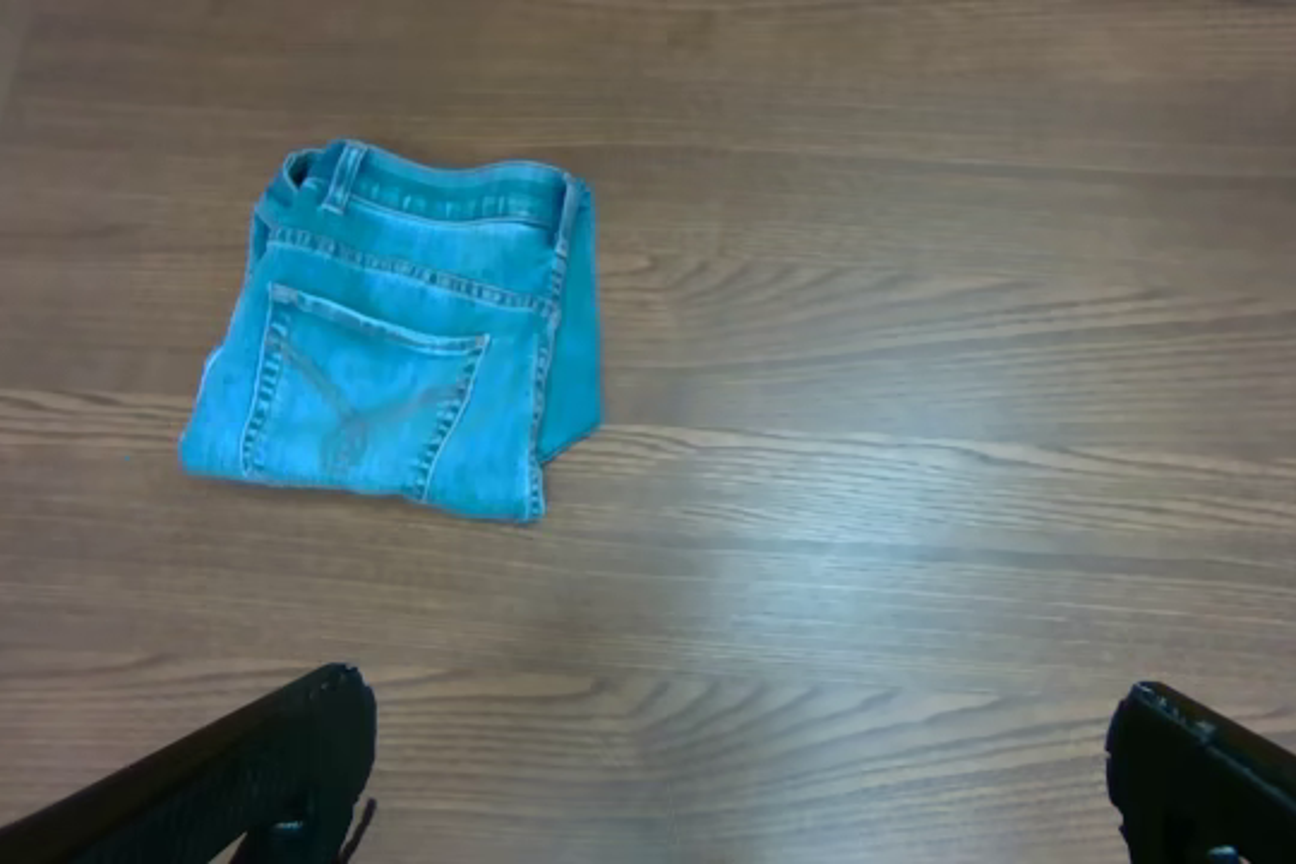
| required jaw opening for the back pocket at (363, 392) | 4.7 inches. |
